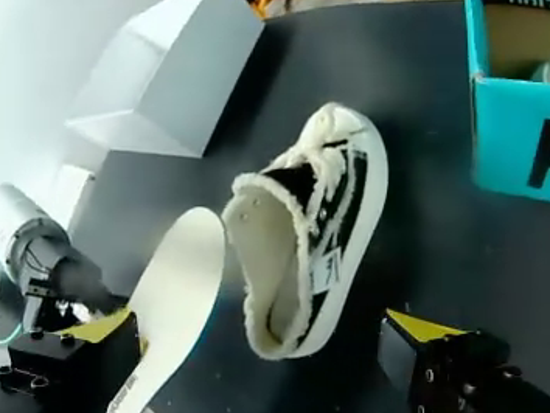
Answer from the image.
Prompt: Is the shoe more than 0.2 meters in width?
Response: No

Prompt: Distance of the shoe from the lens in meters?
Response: 0.249 meters

